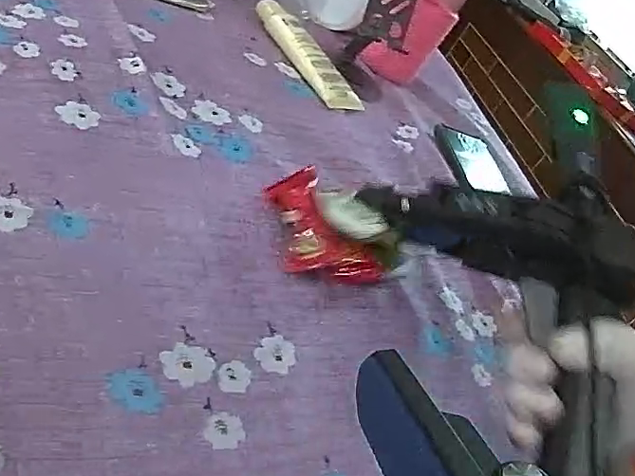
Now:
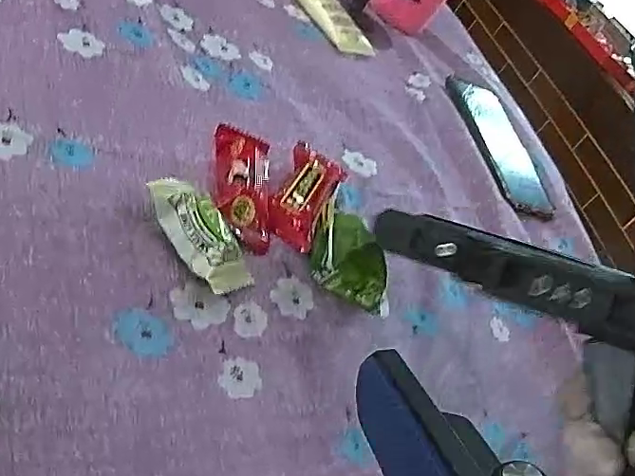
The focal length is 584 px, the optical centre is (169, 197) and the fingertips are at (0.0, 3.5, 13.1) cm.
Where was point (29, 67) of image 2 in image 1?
[29, 141]
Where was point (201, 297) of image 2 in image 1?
[189, 357]
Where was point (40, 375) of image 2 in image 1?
[40, 431]
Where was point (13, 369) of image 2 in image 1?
[17, 425]
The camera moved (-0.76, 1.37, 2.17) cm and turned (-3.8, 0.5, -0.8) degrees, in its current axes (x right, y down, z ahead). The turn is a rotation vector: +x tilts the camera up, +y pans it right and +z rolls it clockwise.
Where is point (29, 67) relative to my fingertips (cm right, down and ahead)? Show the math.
Same point in image 1: (29, 141)
Lens distortion: too large to triangulate
Estimated depth ≈ 28.4 cm
Right of the camera ≈ -7.0 cm
Down from the camera ≈ -6.6 cm
Offset = (right, down, depth) − fingertips = (-7.0, -6.6, 28.4) − (0.0, 3.5, 13.1) = (-7.0, -10.1, 15.3) cm
Between the fingers? no
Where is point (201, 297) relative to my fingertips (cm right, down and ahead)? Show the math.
Same point in image 1: (189, 357)
Lens distortion: small
With the camera's turn undone = (189, 357) rotated by (3.8, -0.5, 0.8) degrees = (182, 316)
Disparity in x = 182 − 201 = -19 px
Pixels from centre = 182 − 169 = 13 px
Depth = (focal length × move right − pixels from centre × move ahead) / disparity = (584 × (-0.76) − 13 × 2.17) / (-19) = (-443.84 − 28.21) / (-19) = -472.05 / (-19) = 24.8 cm
Right of the camera = (x − centre x) × depth / focal length = (201 − 169) × 24.8 / 584 = 1.4 cm
Down from the camera = (y − centre y) × depth / focal length = (297 − 197) × 24.8 / 584 = 4.2 cm
Offset = (right, down, depth) − fingertips = (1.4, 4.2, 24.8) − (0.0, 3.5, 13.1) = (1.4, 0.7, 11.7) cm
Between the fingers? no
